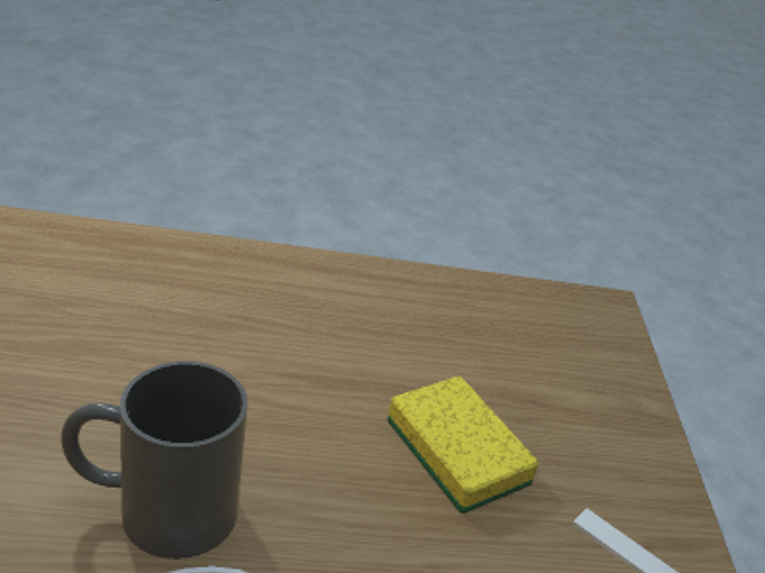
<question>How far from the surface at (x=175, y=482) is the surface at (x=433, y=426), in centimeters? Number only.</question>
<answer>20</answer>
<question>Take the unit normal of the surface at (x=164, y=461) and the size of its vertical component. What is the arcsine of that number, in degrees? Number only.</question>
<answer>0</answer>
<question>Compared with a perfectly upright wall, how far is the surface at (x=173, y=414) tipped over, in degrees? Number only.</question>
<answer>0</answer>
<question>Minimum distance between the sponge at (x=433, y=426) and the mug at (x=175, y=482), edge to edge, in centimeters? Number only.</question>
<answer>13</answer>
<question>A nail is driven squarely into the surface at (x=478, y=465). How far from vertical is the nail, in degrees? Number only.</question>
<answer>0</answer>
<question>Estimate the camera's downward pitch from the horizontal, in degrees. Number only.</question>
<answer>35</answer>
